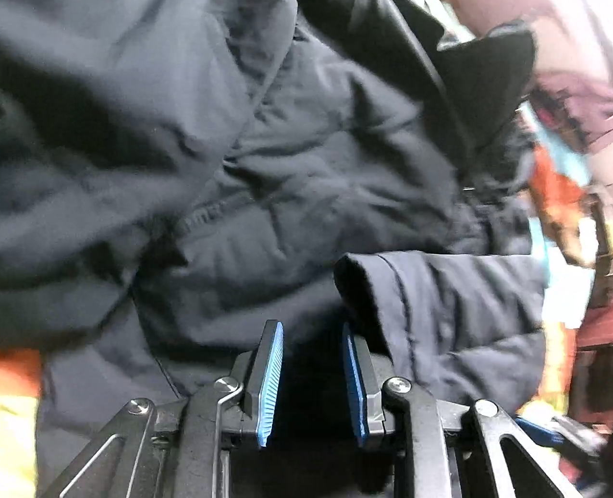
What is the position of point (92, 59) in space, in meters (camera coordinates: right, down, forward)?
(-0.085, -0.076, 0.075)

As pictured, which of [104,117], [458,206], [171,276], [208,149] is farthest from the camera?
[458,206]

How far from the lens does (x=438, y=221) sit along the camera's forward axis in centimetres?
23.1

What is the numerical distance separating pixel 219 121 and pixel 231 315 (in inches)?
4.09

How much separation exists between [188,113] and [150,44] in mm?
37

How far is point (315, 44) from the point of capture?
0.157m

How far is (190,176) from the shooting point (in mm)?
125

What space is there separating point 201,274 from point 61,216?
3.13 inches

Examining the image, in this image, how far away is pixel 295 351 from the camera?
165 millimetres

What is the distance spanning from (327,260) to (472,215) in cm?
20.0

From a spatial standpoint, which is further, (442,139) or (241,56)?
(442,139)

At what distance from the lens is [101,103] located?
83 mm

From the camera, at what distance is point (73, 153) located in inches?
3.48

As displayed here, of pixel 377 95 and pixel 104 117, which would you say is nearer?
pixel 104 117

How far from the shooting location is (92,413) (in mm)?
118

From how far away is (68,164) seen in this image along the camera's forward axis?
0.291 feet

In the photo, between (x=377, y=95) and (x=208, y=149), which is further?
(x=377, y=95)

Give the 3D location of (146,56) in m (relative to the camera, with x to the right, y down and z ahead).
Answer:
(-0.065, -0.078, 0.087)

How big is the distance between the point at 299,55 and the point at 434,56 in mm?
121

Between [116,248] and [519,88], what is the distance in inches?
13.03

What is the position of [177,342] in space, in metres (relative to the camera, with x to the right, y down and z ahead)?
(-0.072, 0.052, 0.149)

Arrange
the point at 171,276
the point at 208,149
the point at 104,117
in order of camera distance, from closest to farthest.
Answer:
the point at 104,117 → the point at 208,149 → the point at 171,276

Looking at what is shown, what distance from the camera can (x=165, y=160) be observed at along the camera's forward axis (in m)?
0.112
